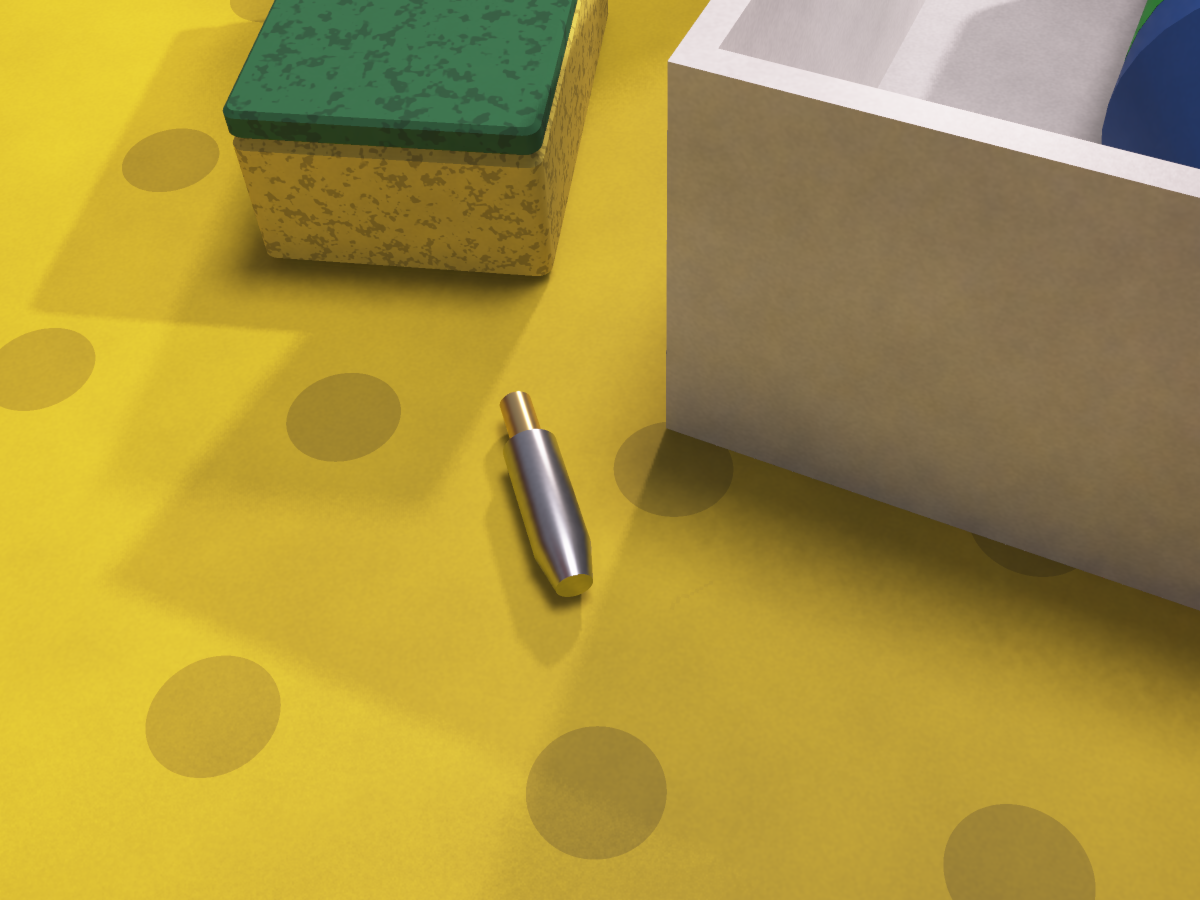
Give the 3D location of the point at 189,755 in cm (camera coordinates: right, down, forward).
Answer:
(-6.0, 4.5, 19.8)

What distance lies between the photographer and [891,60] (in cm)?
28.6

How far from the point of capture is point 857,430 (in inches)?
8.28

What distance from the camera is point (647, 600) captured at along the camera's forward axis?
0.211 metres

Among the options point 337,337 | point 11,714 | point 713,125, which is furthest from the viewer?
point 337,337

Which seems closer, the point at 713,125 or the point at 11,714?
the point at 713,125

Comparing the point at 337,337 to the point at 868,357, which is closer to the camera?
the point at 868,357

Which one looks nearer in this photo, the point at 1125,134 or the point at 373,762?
the point at 373,762

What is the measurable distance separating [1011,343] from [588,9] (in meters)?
0.130

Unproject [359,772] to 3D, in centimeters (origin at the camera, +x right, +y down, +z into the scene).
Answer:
(-3.5, 4.7, 19.5)

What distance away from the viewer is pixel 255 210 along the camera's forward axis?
250mm

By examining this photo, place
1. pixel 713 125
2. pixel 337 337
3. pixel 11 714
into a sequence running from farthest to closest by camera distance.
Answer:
pixel 337 337 → pixel 11 714 → pixel 713 125

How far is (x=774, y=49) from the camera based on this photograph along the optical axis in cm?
19.9

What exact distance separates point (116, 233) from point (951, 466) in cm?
16.8

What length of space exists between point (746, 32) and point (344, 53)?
0.291 ft

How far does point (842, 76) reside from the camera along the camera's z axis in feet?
0.811

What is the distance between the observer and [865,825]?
0.188 metres

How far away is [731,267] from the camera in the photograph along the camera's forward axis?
19.6cm

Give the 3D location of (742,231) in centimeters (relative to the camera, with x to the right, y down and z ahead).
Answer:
(2.0, -3.1, 18.9)

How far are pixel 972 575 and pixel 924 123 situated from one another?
79 mm

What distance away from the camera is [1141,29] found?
0.744 ft

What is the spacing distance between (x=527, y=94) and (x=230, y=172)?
0.078m

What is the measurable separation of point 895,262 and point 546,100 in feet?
0.259
